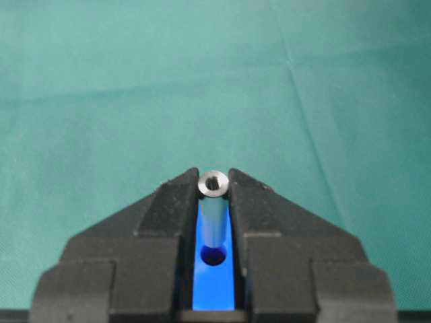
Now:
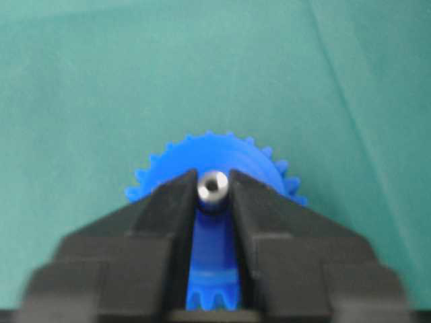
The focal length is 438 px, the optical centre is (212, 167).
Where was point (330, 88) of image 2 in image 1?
[310, 158]
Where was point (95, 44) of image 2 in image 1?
[120, 118]
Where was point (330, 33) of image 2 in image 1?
[312, 112]
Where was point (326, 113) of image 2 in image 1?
[306, 179]
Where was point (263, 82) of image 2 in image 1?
[256, 152]
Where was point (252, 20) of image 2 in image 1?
[248, 100]
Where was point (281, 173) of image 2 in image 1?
hidden
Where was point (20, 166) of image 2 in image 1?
[57, 218]
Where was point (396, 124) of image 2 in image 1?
[363, 189]
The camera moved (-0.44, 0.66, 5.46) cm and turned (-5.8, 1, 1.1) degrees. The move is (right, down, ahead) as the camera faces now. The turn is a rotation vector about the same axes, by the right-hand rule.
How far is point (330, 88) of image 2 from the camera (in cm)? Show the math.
Match in image 1: (310, 158)
Lens distortion: small
With the camera's turn undone = (310, 158) rotated by (5.8, -1, -1.1) degrees = (302, 112)
Shift in x = 302 - 330 = -28 px
Pixels from centre = 302 - 212 = 90 px
Depth = (focal length × move right - pixels from centre × move ahead) / shift = (438 × (-0.44) - 90 × 5.46) / (-28) = (-192.72 - 491.4) / (-28) = -684.12 / (-28) = 24.4 cm
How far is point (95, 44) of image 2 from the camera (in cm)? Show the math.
Match in image 1: (120, 118)
Lens distortion: small
With the camera's turn undone = (120, 118) rotated by (5.8, -1, -1.1) degrees = (109, 74)
Shift in y = 74 - 44 = 30 px
Pixels from centre = 74 - 167 = -93 px
Depth = (focal length × move down - pixels from centre × move ahead) / shift = (438 × 0.66 - (-93) × 5.46) / 30 = (289.08 - (-507.78)) / 30 = 796.86 / 30 = 26.6 cm
